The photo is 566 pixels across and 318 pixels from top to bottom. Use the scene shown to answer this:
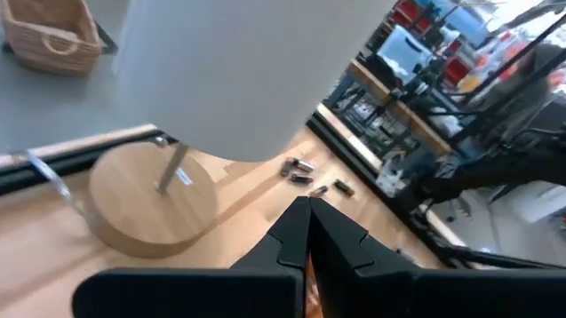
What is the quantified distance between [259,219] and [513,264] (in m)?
0.55

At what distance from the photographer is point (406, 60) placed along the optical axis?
187.8cm

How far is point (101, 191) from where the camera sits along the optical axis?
287 mm

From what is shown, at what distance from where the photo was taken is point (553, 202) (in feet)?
14.22

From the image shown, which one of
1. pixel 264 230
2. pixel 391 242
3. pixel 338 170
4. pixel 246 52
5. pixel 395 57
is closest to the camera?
pixel 246 52

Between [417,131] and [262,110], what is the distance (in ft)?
5.24

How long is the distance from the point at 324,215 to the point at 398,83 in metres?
1.84

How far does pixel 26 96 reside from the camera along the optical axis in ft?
4.19

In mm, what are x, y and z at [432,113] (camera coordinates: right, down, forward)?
(876, -269, 1677)

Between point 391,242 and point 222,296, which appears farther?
point 391,242

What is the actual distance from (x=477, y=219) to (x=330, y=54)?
13.556ft

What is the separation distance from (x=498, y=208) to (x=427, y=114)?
12.162ft

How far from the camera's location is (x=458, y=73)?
3.57 m

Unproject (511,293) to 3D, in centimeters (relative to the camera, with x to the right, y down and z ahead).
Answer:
(2.9, 1.7, 3.5)

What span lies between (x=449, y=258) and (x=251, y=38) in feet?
2.29

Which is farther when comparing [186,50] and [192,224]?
[192,224]

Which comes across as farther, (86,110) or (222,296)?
(86,110)

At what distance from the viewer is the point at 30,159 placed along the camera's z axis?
28.3 cm

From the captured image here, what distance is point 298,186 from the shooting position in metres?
0.54

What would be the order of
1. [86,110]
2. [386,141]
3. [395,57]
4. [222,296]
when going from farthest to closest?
[386,141] → [395,57] → [86,110] → [222,296]

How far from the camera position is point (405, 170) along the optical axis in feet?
2.60

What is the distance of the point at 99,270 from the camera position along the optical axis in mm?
270

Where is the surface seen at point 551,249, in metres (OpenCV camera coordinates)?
(4.187, 1.408, 4.402)
